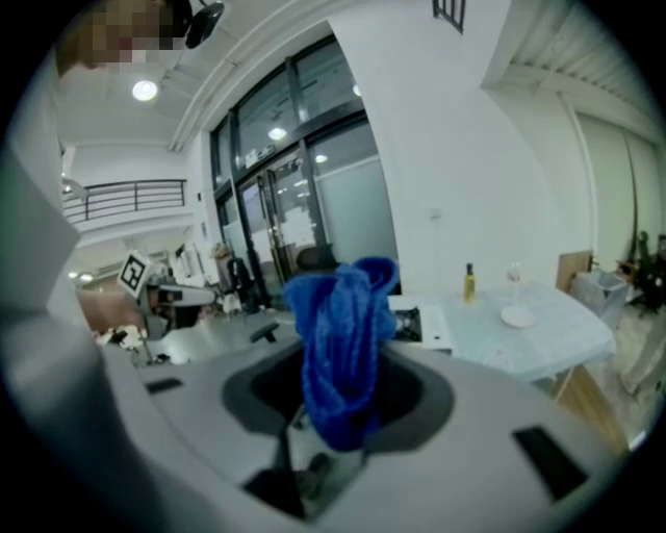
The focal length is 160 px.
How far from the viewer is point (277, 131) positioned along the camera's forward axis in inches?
78.33

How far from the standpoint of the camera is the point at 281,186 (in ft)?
7.132

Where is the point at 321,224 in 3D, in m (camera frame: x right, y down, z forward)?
(-0.214, -0.472, 1.987)

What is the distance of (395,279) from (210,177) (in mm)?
4526

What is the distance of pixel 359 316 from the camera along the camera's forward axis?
0.078 meters

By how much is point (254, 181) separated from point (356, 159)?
5.875ft

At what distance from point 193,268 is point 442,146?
211.95 inches

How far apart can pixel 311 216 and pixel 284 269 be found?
100.3 cm

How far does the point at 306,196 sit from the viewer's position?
201.7cm

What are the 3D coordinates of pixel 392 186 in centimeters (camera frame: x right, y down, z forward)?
(49.4, -66.2, 128.3)

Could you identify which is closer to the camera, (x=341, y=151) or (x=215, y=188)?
(x=341, y=151)

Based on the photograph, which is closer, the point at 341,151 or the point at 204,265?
the point at 341,151

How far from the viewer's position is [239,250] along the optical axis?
9.589 ft

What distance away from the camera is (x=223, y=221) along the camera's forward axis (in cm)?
311.4

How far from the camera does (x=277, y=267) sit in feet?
8.178

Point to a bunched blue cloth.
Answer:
[340,343]

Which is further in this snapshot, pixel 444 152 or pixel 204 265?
pixel 204 265

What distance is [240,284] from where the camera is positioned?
2.289m
